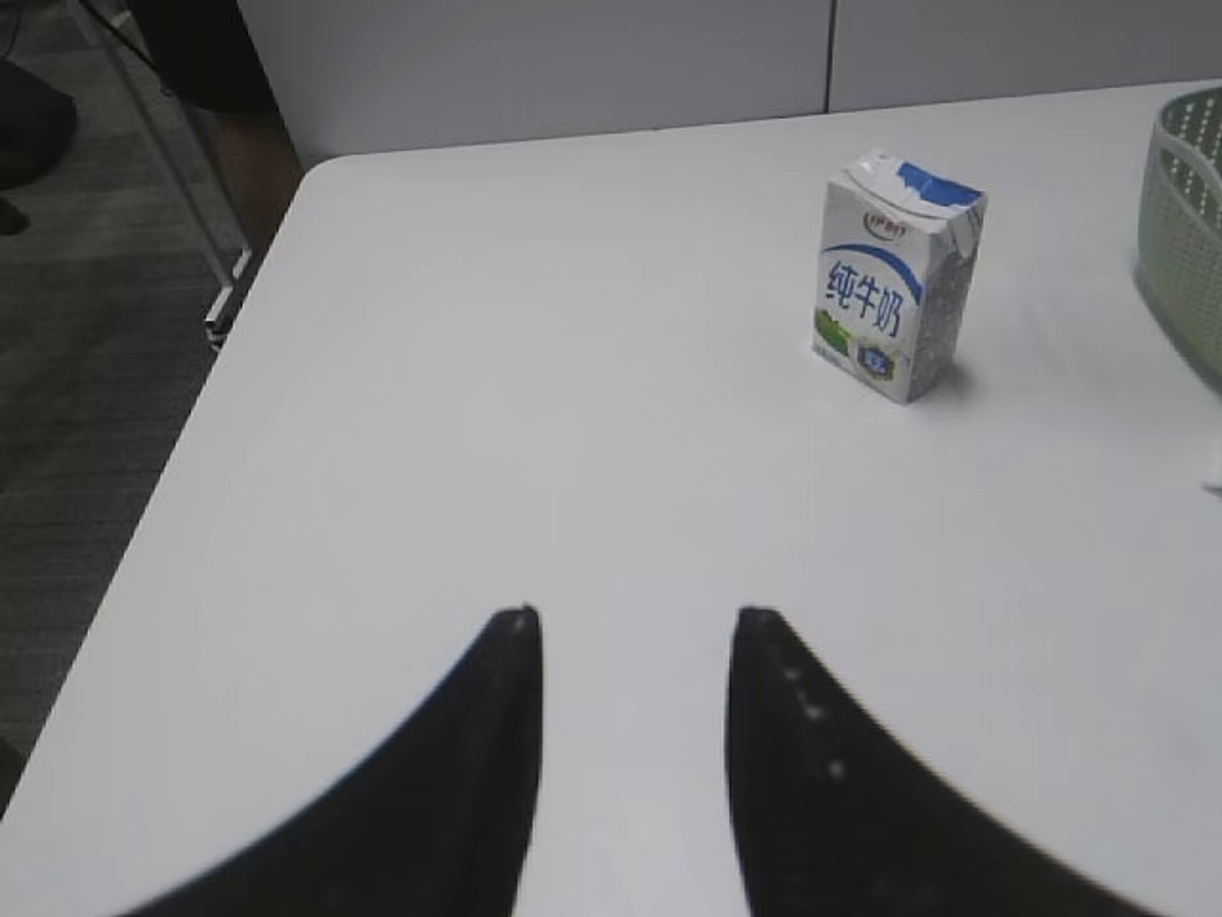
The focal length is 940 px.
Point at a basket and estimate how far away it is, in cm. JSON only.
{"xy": [1180, 195], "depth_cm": 46.3}
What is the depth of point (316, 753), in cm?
39.0
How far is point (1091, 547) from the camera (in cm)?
42.4
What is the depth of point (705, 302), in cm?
57.2
